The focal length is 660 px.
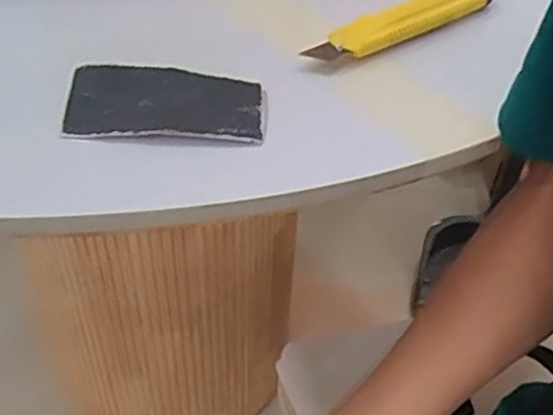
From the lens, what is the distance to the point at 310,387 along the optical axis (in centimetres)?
53.0

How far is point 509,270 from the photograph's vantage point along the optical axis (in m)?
0.347

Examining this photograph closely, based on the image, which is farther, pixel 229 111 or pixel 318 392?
pixel 318 392

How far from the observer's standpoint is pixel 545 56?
0.303 metres

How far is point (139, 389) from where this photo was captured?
875 mm

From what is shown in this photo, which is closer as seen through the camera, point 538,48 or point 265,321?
point 538,48

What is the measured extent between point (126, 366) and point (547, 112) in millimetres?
684

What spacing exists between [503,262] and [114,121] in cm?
21.4

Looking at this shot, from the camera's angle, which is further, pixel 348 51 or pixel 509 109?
pixel 348 51

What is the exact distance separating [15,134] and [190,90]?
0.263 metres

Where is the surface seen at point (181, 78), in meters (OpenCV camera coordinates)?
(-0.051, -0.069, 0.357)

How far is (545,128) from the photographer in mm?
318

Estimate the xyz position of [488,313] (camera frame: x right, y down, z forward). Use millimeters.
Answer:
(110, 56, 344)

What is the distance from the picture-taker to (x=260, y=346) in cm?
93.6

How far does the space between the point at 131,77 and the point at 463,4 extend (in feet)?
0.742

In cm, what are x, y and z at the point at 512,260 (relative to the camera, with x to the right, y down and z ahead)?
(12.4, 2.8, 34.8)

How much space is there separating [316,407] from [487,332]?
0.221 metres

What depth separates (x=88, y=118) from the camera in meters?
0.336

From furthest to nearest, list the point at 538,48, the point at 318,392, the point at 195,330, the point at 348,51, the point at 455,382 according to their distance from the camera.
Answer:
the point at 195,330 > the point at 318,392 > the point at 348,51 > the point at 455,382 > the point at 538,48

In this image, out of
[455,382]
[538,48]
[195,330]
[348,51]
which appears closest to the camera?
[538,48]

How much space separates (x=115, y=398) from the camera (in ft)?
2.938

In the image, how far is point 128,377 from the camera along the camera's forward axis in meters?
0.870

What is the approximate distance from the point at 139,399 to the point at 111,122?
0.638 m
